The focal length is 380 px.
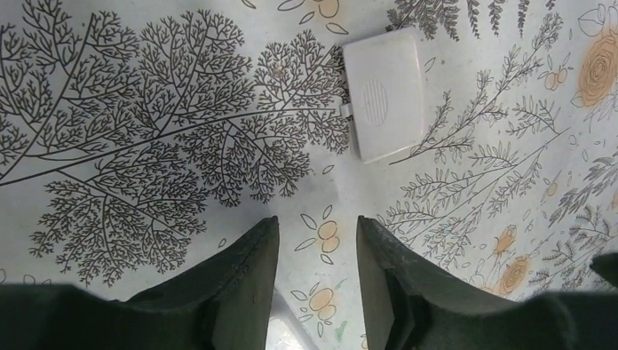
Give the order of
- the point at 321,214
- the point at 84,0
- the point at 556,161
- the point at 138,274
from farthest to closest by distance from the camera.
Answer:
the point at 556,161, the point at 321,214, the point at 138,274, the point at 84,0

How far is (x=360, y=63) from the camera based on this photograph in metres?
0.142

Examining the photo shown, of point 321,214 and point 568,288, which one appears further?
point 568,288

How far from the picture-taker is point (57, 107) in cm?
10.8

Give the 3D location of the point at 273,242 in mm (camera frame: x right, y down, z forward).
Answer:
(-13, 24, 140)

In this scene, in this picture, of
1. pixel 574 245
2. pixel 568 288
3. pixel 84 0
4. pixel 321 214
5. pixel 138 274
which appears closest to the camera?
pixel 84 0

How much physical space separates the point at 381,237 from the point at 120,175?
3.28 inches

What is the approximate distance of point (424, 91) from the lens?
160mm

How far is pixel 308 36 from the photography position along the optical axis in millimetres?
134

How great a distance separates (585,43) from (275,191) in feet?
0.640

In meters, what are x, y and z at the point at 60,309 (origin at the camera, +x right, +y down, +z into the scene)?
(-0.021, 0.012, 0.033)

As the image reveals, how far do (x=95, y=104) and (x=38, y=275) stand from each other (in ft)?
0.187

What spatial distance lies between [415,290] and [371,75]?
0.302 feet

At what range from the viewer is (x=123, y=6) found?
0.107 meters

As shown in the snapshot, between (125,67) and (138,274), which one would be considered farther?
(138,274)

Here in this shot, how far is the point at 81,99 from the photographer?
110 mm

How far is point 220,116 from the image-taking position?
12.9 cm

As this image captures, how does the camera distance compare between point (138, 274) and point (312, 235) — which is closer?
point (138, 274)

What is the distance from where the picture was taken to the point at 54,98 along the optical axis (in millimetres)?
107

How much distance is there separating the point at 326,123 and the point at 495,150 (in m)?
0.109

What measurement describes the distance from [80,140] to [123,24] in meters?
0.036

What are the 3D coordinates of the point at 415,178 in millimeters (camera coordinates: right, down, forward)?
(51, 2, 181)

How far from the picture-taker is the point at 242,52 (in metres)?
0.125
